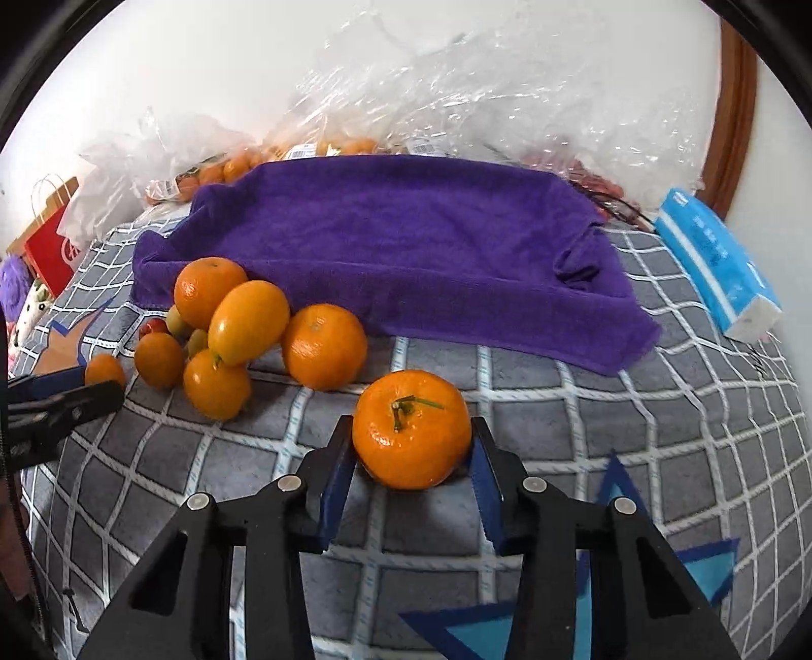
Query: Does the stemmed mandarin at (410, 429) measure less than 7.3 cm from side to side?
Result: Yes
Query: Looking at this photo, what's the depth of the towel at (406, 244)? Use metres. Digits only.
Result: 0.219
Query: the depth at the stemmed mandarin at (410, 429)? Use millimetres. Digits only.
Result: 90
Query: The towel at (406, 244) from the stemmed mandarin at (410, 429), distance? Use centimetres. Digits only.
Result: 16.2
